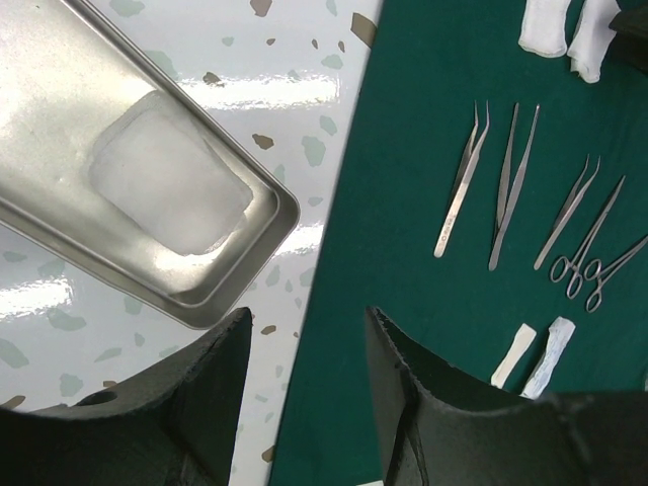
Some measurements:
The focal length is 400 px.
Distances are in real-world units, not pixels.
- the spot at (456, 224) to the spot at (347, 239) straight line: 10.0 cm.
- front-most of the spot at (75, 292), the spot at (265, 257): The spot at (75, 292).
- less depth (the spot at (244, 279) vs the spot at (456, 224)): The spot at (244, 279).
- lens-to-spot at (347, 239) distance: 26.6 cm.
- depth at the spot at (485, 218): 32.7 cm.
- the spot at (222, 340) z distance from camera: 10.6 cm.
